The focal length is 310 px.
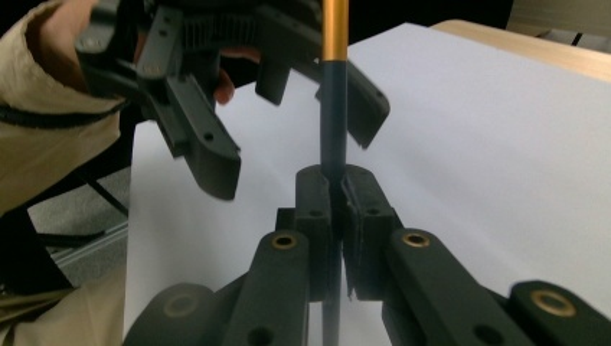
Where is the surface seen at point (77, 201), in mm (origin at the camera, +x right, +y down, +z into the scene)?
(-1296, 165, 1768)

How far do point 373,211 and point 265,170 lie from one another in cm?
26.3

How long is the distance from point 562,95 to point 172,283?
0.411 m

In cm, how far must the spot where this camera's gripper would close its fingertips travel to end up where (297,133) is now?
26.2

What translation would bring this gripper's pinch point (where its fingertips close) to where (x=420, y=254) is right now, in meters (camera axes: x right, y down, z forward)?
(0.014, 0.010, -0.050)

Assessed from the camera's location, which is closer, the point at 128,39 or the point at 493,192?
the point at 128,39

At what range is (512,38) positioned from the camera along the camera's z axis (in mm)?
476

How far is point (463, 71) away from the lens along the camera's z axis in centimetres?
39.4

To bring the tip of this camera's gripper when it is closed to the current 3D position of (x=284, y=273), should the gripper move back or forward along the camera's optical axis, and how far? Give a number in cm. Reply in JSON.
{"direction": "back", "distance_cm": 5.5}

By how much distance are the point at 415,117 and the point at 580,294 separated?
21.1cm

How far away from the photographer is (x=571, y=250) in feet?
0.659

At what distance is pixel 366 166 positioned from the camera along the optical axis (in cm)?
30.1

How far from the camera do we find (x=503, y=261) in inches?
8.05

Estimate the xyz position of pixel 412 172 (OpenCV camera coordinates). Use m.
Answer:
(0.097, 0.000, 0.282)

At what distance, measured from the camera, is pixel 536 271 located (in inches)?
7.70

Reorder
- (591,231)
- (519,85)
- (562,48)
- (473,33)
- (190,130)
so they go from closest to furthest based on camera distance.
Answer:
(190,130) → (591,231) → (519,85) → (562,48) → (473,33)

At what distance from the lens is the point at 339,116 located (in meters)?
0.083

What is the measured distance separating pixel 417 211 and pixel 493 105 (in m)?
0.169

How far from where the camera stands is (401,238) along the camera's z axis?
6.8 centimetres

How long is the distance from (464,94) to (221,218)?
0.299 meters

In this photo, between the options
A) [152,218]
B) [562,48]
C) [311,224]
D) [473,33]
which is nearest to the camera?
[311,224]

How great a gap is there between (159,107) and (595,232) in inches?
10.59

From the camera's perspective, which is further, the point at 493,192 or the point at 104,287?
the point at 104,287

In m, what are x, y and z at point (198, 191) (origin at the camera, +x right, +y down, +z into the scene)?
(-0.112, 0.020, 0.329)

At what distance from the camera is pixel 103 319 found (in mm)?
328

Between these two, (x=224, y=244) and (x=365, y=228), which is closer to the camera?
(x=365, y=228)

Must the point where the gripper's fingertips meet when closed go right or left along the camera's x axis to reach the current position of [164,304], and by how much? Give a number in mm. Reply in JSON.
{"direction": "left", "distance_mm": 32}
